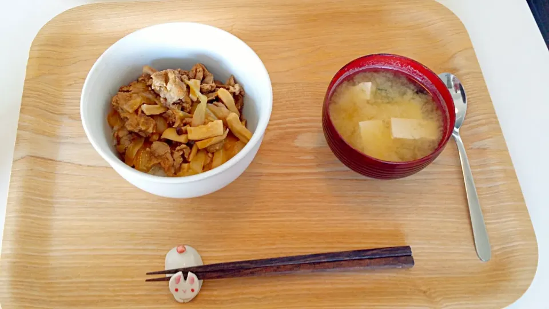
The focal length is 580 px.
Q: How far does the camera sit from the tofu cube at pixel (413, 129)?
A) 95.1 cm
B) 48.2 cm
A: B
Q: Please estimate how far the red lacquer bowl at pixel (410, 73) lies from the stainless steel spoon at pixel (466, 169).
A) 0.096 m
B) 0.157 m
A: A
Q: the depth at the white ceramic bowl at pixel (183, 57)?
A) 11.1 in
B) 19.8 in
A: B
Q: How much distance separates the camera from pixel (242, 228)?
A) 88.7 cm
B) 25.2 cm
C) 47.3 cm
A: C
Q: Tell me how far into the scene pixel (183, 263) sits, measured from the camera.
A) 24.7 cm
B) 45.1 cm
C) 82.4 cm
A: B
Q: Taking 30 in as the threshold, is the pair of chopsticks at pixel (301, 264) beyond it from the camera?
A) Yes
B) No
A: B
